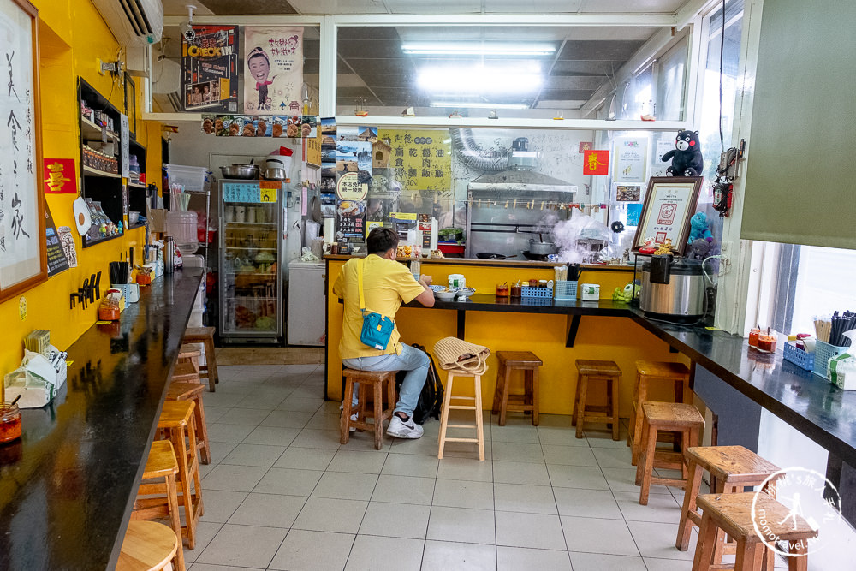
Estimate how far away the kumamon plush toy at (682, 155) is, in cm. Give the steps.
Opposite edges: (682, 130), (682, 176)
True size ~ 30.6 cm
Size in pixels = 176 - 130 = 46 px
Focal length ~ 570 px
Distance = focal length * true size / size in pixels = 570 * 30.6 / 46 = 379.2 cm
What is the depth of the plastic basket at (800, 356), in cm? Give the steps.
Opposite edges: (783, 350), (813, 363)
True size ~ 14.6 cm
Size in pixels = sqrt((813 - 783)**2 + (363 - 350)**2) = 33 px
Distance = focal length * true size / size in pixels = 570 * 14.6 / 33 = 252.2 cm
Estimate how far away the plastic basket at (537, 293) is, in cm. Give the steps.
Opposite edges: (521, 291), (553, 292)
True size ~ 23.6 cm
Size in pixels = sqrt((553 - 521)**2 + (292 - 291)**2) = 32 px
Distance = focal length * true size / size in pixels = 570 * 23.6 / 32 = 420.4 cm
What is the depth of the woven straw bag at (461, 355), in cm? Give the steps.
Opposite edges: (433, 349), (486, 360)
True size ~ 34.8 cm
Size in pixels = sqrt((486 - 433)**2 + (360 - 349)**2) = 54 px
Distance = focal length * true size / size in pixels = 570 * 34.8 / 54 = 367.3 cm
